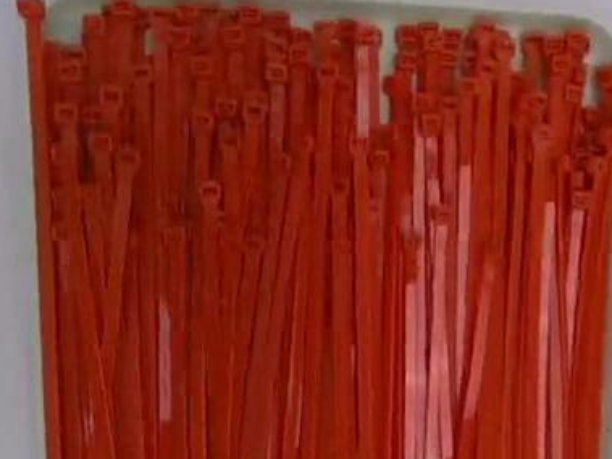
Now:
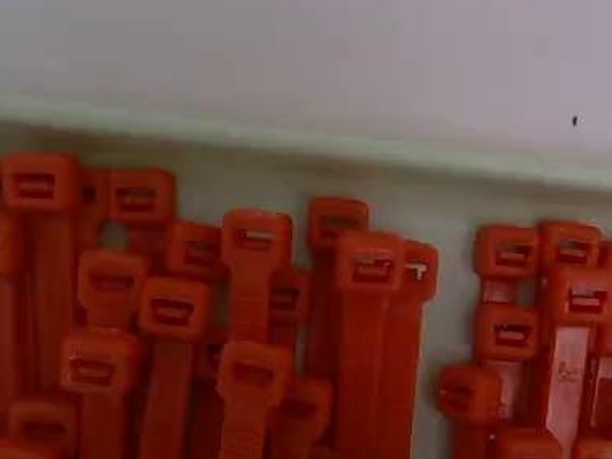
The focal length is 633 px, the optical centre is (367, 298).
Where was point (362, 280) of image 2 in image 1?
[358, 40]
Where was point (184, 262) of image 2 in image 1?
[296, 40]
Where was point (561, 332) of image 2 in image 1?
[427, 58]
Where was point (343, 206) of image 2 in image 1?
[347, 19]
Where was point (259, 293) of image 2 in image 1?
[323, 48]
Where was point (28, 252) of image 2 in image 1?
[244, 39]
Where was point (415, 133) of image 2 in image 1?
out of view
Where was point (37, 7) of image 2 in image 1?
out of view
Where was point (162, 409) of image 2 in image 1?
[295, 90]
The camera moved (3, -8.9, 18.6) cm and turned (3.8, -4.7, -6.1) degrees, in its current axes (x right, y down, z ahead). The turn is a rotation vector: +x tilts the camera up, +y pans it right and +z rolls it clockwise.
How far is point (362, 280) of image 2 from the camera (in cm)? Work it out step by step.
Match in image 1: (358, 40)
Lens distortion: small
With the camera's turn undone = (358, 40) rotated by (-3.8, 4.7, 6.1) degrees = (434, 90)
Disparity in y = 90 − 280 = -190 px
Pixels from centre = 90 − 298 = -208 px
Depth = (focal length × move down − pixels from centre × move ahead) / disparity = (633 × (-8.9) − (-208) × 18.6) / (-190) = (-5633.7 − (-3868.8)) / (-190) = -1764.9 / (-190) = 9.3 cm
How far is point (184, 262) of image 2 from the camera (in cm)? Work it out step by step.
Match in image 1: (296, 40)
Lens distortion: small
With the camera's turn undone = (296, 40) rotated by (-3.8, 4.7, 6.1) degrees = (374, 85)
Disparity in x = 374 − 184 = 190 px
Pixels from centre = 374 − 367 = 7 px
Depth = (focal length × move right − pixels from centre × move ahead) / disparity = (633 × 3 − 7 × 18.6) / 190 = (1899 − 130.2) / 190 = 1768.8 / 190 = 9.3 cm
